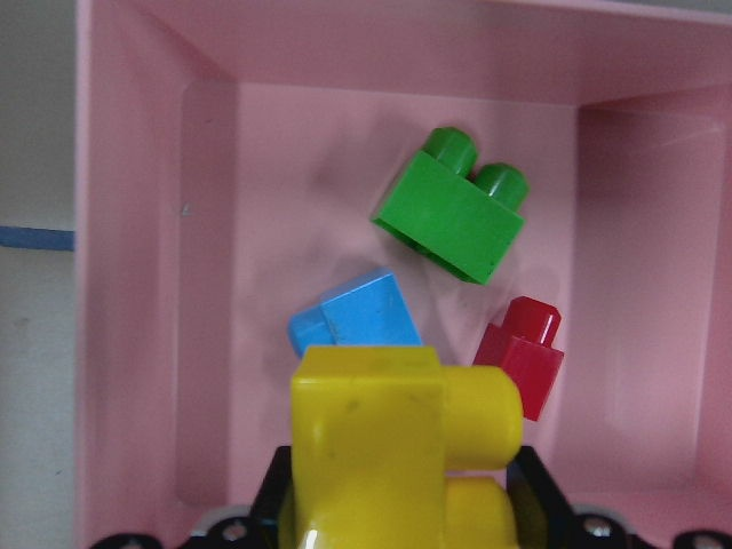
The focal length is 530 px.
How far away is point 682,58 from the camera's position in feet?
0.75

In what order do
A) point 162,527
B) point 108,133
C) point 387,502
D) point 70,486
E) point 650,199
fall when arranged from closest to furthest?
point 387,502 → point 108,133 → point 162,527 → point 70,486 → point 650,199

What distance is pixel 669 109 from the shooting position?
29.7cm

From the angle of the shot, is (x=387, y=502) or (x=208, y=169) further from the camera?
(x=208, y=169)

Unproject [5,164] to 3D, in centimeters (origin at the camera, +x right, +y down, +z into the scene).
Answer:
(-17.8, -5.5, 25.8)

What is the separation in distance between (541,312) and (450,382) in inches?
5.40

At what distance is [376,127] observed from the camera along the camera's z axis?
27.9 centimetres

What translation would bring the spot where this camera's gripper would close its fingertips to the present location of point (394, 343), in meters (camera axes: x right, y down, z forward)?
(-0.001, -0.026, 0.092)

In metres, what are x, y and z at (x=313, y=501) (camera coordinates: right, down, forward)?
(-0.014, 0.055, 0.131)

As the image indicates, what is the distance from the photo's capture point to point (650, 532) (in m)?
0.27

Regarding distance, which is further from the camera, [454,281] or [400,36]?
[454,281]

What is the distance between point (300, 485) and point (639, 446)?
258mm

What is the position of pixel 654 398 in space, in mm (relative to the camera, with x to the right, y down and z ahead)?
(168, 72, 312)

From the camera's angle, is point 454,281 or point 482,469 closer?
point 482,469

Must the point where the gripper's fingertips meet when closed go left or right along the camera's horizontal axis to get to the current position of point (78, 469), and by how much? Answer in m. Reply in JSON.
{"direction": "left", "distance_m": 0.108}

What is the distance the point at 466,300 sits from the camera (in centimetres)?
29.3

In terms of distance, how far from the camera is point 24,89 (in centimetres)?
25.7

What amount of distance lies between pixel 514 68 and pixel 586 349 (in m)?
0.16

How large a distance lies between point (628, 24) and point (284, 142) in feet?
0.53

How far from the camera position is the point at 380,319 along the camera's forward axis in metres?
0.25

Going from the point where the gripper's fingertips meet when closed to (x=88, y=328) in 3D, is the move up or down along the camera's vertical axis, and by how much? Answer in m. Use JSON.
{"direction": "up", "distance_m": 0.040}

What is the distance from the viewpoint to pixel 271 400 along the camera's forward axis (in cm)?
28.3

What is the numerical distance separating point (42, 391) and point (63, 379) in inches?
0.47

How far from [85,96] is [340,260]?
0.15m

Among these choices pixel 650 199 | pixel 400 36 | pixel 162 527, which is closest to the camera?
pixel 400 36

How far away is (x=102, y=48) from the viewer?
0.569ft

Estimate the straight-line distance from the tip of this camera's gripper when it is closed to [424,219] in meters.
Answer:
0.13
